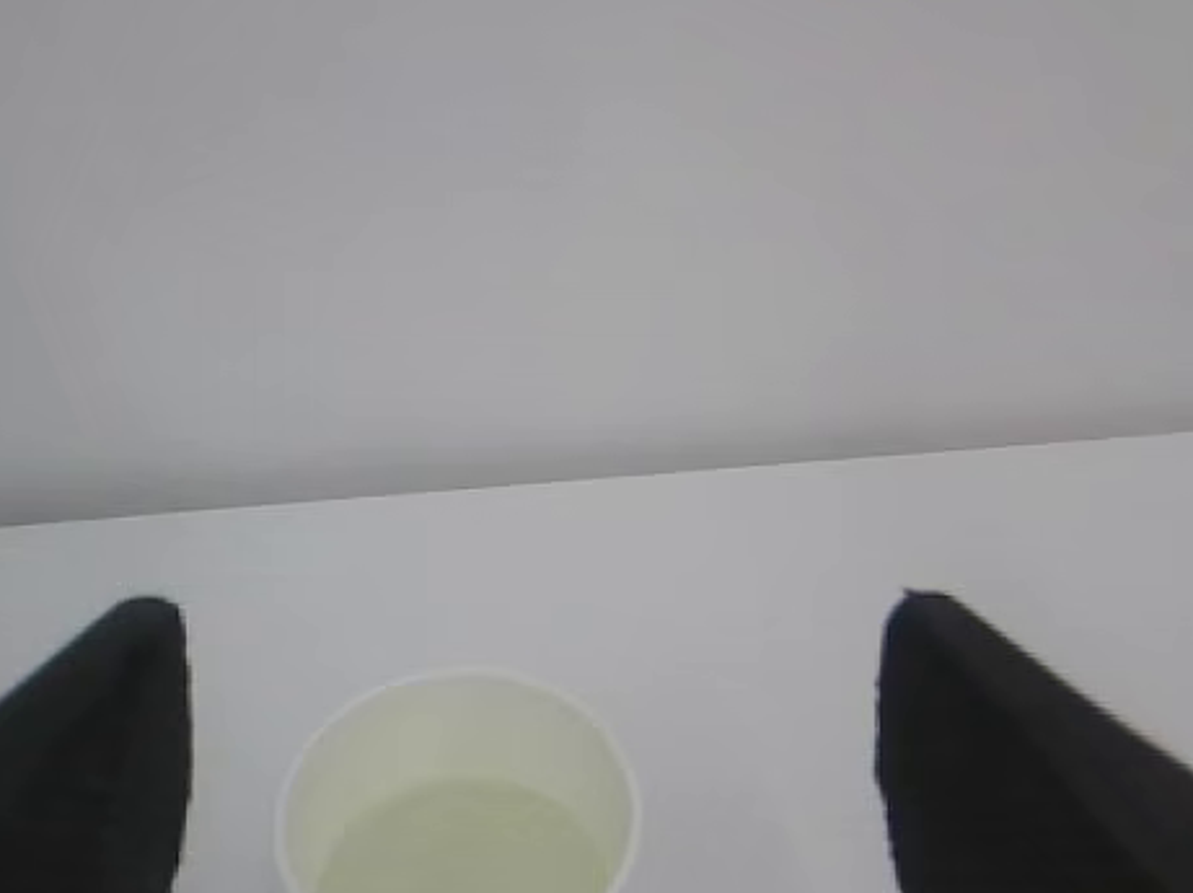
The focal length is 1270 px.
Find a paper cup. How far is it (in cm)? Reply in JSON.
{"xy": [495, 731], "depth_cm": 33.9}
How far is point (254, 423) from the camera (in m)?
0.598
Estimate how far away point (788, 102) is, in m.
0.532
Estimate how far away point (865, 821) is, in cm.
43.5
